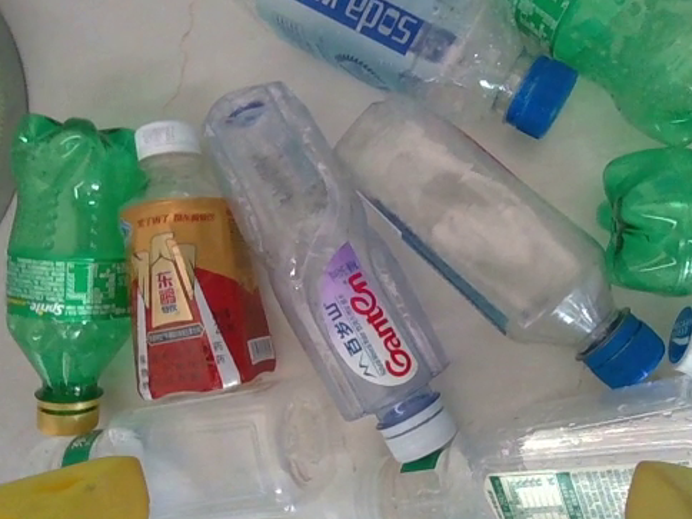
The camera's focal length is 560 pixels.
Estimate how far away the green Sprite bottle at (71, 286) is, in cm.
28.4
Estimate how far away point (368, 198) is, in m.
0.24
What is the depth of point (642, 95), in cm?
22.0
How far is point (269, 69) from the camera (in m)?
0.30
